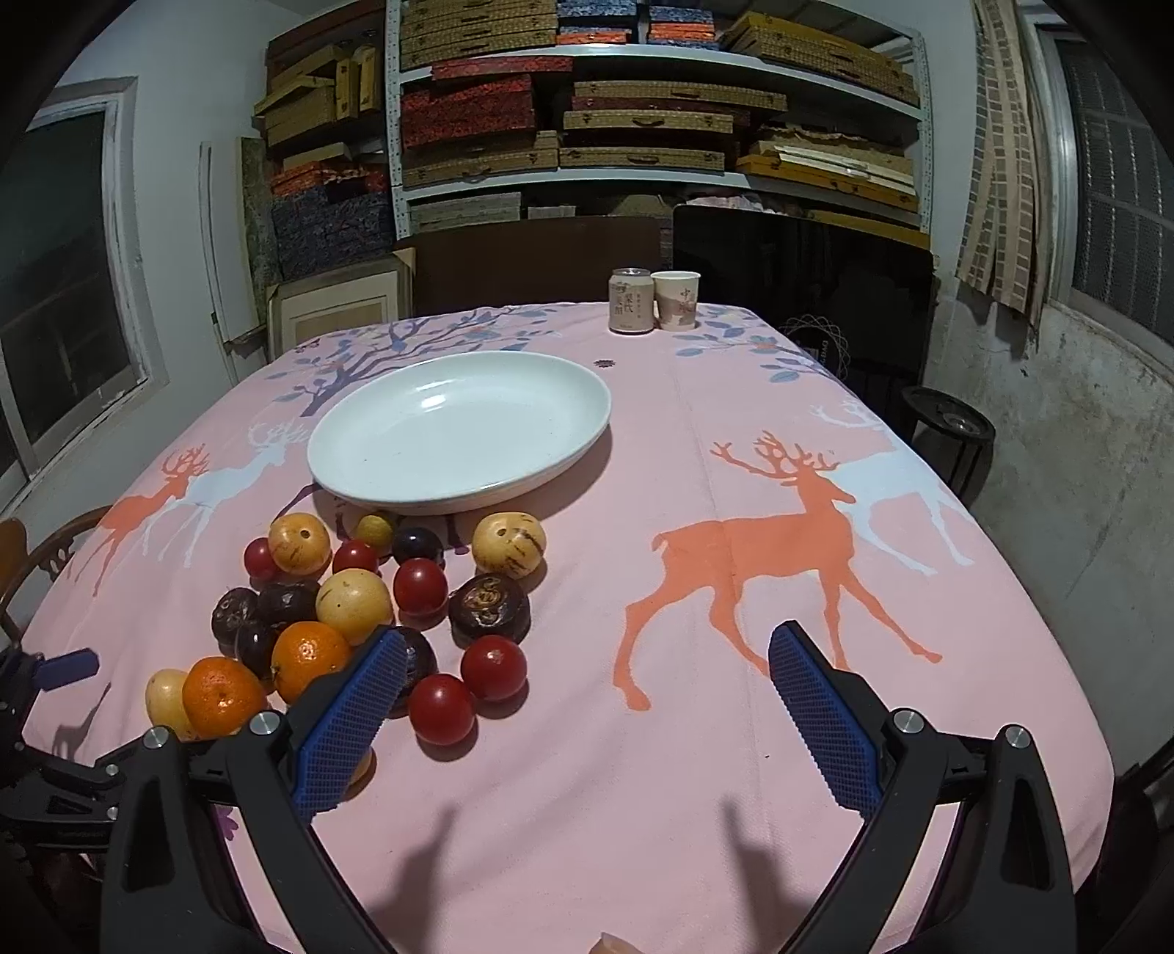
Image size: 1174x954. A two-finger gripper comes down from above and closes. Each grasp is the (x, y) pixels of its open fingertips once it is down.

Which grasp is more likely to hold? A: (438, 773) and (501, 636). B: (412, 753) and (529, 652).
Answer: B

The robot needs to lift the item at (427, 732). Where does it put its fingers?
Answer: [[403, 749], [531, 649]]

